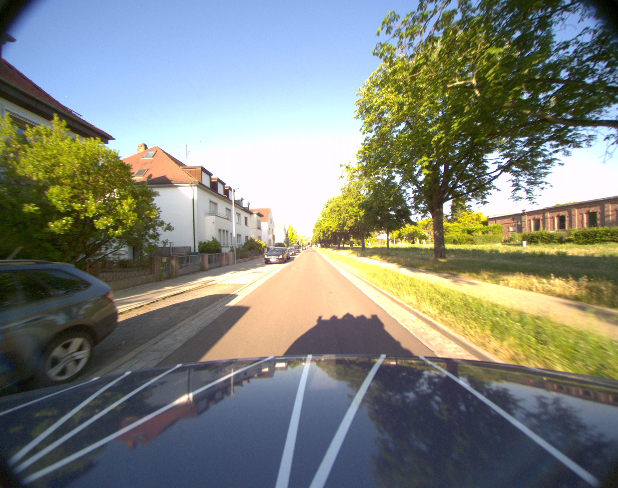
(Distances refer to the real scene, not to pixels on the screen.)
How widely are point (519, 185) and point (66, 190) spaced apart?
19.8 m

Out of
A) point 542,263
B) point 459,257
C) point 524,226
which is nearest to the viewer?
point 542,263

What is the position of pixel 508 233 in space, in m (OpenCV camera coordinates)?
(46.29, -2.91, 50.62)

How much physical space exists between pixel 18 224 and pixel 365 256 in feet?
76.7

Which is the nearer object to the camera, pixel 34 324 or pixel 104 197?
pixel 34 324

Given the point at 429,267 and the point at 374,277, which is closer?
the point at 374,277

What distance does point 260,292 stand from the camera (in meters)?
8.25

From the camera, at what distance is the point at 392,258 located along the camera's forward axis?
17451mm

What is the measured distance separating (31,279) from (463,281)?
10873 mm

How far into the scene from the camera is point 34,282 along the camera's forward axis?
2.49 meters

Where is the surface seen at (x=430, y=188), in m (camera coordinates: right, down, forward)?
(6.85, -3.29, 12.35)

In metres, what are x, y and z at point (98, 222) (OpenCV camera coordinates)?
(-6.70, -0.75, 6.86)

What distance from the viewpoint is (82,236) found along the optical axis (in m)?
6.66

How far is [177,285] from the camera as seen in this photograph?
9.75 metres

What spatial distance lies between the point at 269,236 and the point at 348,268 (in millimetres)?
40244

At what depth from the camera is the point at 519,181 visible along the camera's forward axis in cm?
1200

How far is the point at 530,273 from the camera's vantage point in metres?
7.99

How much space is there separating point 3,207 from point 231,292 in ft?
19.0

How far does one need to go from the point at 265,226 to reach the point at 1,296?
50.1 meters

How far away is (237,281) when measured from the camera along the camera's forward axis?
35.2 ft

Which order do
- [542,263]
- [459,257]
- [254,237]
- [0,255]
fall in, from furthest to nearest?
[254,237] → [459,257] → [542,263] → [0,255]

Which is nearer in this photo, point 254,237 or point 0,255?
point 0,255

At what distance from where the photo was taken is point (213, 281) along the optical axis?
10793 mm
